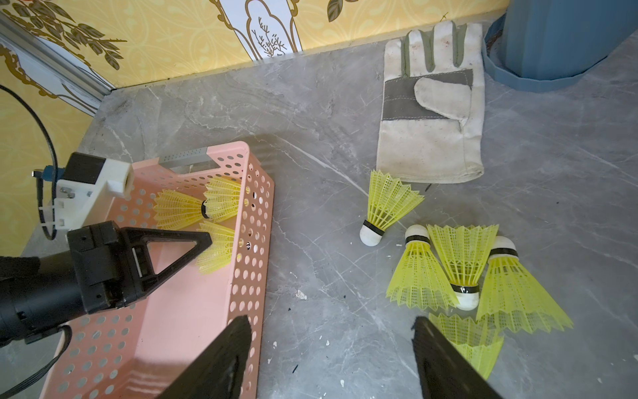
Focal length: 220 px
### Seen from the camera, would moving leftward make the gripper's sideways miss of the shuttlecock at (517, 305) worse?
Yes.

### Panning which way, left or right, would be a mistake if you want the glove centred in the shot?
Left.

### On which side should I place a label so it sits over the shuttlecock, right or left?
Right.

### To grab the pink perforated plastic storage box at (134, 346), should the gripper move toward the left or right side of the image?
Left.

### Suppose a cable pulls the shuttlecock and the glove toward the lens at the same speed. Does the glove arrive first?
No.

